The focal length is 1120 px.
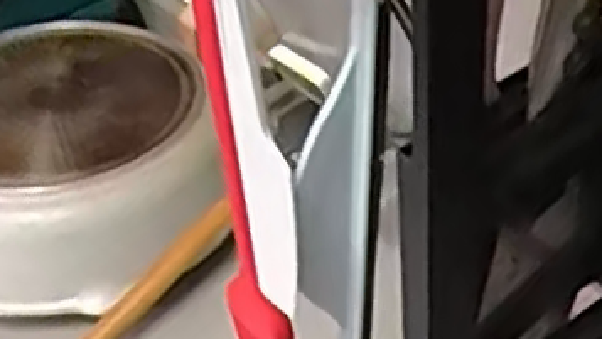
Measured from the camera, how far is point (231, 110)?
32.8cm

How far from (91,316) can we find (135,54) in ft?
0.675

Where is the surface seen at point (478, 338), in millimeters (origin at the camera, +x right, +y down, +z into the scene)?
(96, 91, 611)

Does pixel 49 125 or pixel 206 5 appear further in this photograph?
pixel 49 125

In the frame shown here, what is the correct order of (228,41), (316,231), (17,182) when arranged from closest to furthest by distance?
1. (228,41)
2. (316,231)
3. (17,182)

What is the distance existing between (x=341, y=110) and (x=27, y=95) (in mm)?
544

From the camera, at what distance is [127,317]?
773 millimetres

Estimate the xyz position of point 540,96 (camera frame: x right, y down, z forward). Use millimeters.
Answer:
(110, -33, 513)

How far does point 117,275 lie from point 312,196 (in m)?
0.431

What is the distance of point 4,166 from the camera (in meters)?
0.798

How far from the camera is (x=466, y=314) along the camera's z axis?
564 mm

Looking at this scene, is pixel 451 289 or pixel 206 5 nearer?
pixel 206 5

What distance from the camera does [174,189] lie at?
30.09 inches

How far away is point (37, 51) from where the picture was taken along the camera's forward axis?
88.5cm

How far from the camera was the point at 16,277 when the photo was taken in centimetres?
76.1

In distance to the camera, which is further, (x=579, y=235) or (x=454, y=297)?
(x=579, y=235)

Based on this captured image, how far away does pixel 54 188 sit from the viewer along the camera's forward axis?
75.6cm

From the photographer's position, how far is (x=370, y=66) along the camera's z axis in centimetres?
33.6

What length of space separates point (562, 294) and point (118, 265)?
29.3cm

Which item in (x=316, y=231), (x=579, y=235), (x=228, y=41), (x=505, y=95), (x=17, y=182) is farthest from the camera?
(x=17, y=182)

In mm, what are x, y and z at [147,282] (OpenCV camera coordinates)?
(-104, 77, 768)

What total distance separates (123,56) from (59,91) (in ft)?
0.193

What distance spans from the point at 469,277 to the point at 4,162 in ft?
1.281
